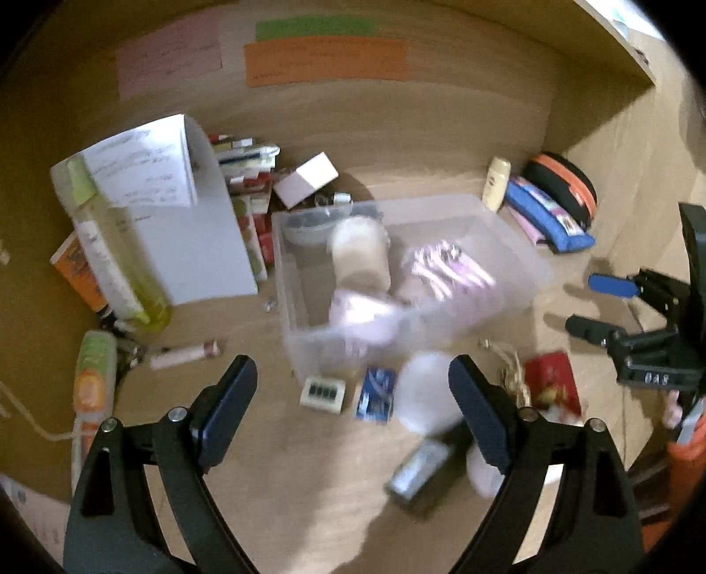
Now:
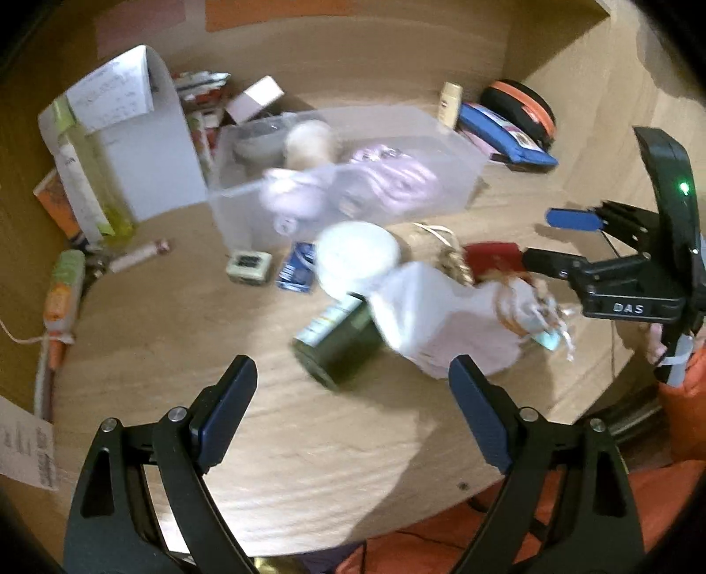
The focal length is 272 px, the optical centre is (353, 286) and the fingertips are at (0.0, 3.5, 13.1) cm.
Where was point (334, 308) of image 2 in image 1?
[421, 456]
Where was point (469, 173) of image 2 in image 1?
[525, 277]
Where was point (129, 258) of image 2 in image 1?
[172, 358]
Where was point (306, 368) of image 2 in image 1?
[390, 499]
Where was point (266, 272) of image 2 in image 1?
[341, 401]
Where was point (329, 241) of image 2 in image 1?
[408, 378]
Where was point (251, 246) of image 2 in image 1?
[321, 370]
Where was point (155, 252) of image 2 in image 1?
[203, 355]
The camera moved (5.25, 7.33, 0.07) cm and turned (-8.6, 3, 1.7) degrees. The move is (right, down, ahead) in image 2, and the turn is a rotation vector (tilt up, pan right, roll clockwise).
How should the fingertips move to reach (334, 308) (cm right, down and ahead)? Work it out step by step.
Match in image 1: (421, 456)
Lens distortion: too large to triangulate
Depth ≈ 16.0 cm
Right of the camera = (x − centre x) × depth / focal length = (334 − 353) × 16.0 / 272 = -1.1 cm
Down from the camera = (y − centre y) × depth / focal length = (308 − 286) × 16.0 / 272 = 1.3 cm
Offset = (right, down, depth) − fingertips = (-1.1, 1.3, 16.0) − (0.0, 3.5, 13.1) = (-1.1, -2.2, 2.9) cm
Would the fingertips close on that exact spot? no
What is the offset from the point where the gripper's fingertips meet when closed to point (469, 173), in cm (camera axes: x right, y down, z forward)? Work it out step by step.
Match in image 1: (525, 277)
Lens distortion: too large to triangulate
Depth ≈ 23.5 cm
Right of the camera ≈ 11.5 cm
Down from the camera ≈ -11.1 cm
Offset = (right, down, depth) − fingertips = (11.5, -11.1, 23.5) − (0.0, 3.5, 13.1) = (11.5, -14.6, 10.4) cm
Would the fingertips close on that exact spot? no
